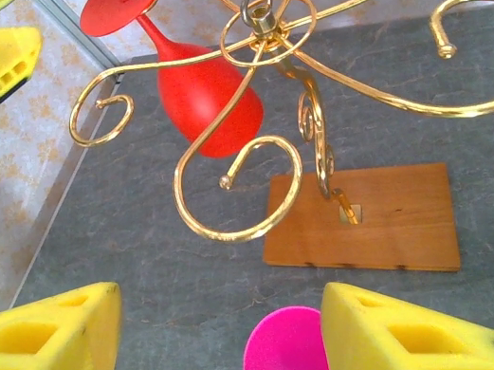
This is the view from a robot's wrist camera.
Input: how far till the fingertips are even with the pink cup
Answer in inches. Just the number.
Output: 5.3
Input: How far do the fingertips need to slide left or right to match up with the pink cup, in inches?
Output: right 2.1
